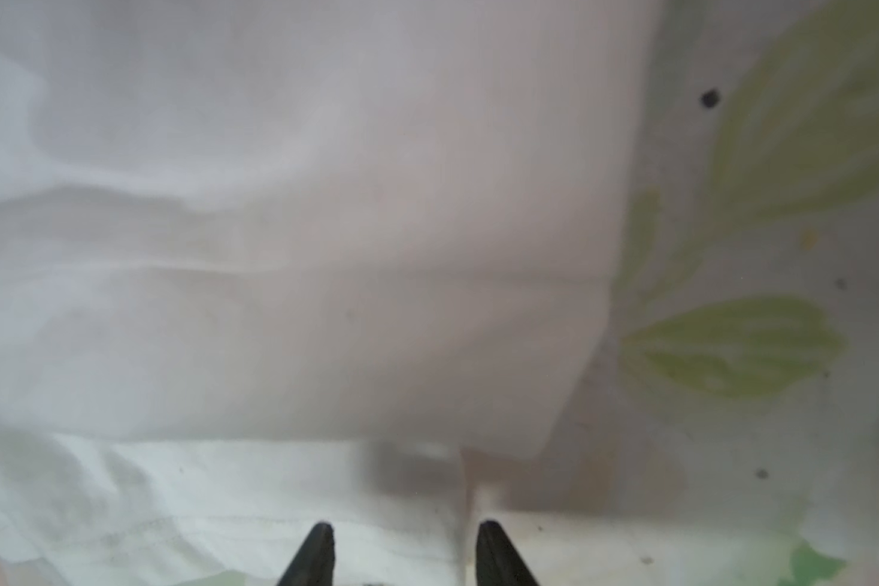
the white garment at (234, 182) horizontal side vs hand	left
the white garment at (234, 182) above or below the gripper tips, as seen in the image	above
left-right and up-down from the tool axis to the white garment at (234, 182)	left by 4cm, up by 7cm
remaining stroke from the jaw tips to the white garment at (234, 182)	3cm
